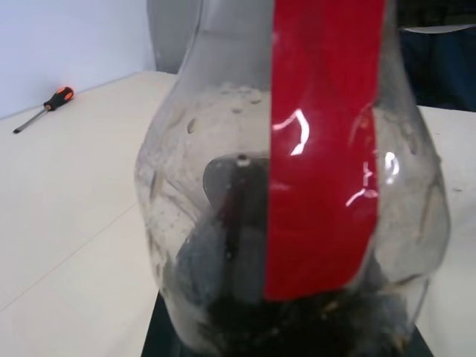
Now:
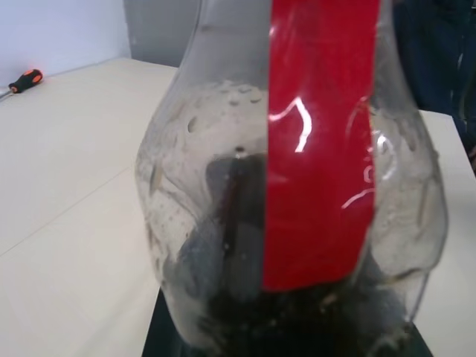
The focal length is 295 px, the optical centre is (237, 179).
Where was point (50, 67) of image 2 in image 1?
[80, 83]
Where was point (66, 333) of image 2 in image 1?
out of view
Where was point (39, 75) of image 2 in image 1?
[70, 92]
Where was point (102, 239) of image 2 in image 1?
[138, 261]
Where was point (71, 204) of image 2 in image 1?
[106, 224]
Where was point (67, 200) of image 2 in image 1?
[102, 220]
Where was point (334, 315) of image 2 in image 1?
on the gripper
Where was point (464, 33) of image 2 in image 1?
out of view
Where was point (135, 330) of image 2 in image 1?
out of view
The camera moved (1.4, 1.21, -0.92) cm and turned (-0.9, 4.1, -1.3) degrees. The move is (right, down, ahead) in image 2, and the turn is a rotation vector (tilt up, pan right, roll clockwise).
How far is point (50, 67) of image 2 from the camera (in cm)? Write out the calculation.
Match in image 1: (80, 83)
Lens distortion: small
Without the rotation = (80, 83) rotated by (0.9, -4.1, 1.3) degrees = (53, 70)
Parallax in x = 53 - 50 = 3 px, too small to triangulate
Depth by eye: about 62.7 cm
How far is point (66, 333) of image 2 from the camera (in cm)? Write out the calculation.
Match in image 1: out of view, so can't triangulate
Depth by eye: about 18.5 cm
